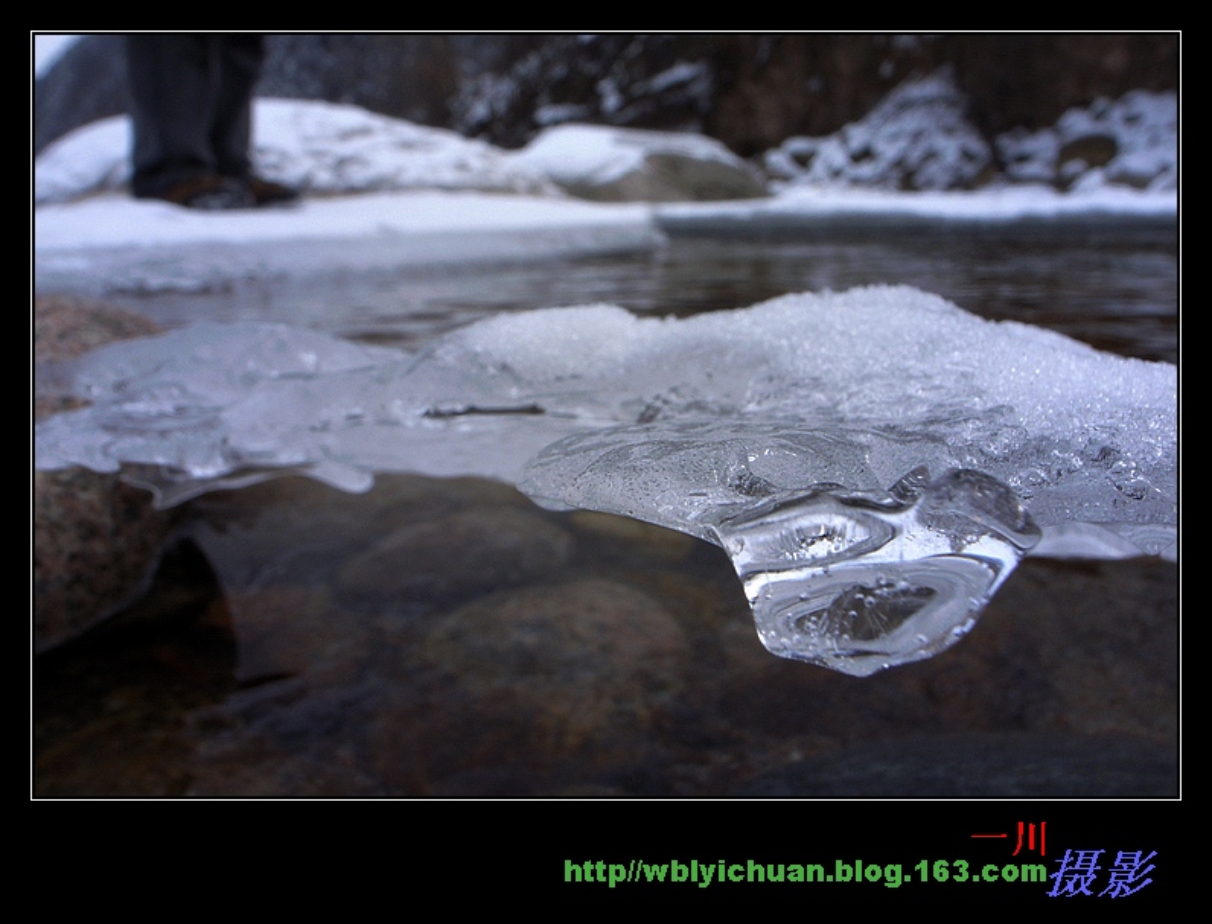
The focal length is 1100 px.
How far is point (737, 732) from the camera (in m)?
1.04
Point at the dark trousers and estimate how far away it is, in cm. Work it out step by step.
Pixel: (191, 107)
Endpoints: (166, 189), (212, 35)
Size in the image = √((212 − 166)² + (189 − 35)²) = 161 px
Real size ≈ 39.4 cm
Depth = focal length × real size ÷ size in the image = 1100 × 39.4 ÷ 161 = 269.2 cm
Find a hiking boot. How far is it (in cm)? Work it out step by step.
Pixel: (207, 194)
Endpoints: (140, 195), (255, 197)
Size in the image = √((255 − 140)² + (197 − 195)²) = 115 px
Real size ≈ 27.4 cm
Depth = focal length × real size ÷ size in the image = 1100 × 27.4 ÷ 115 = 262.1 cm
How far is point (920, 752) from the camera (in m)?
1.02
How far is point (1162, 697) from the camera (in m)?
1.04
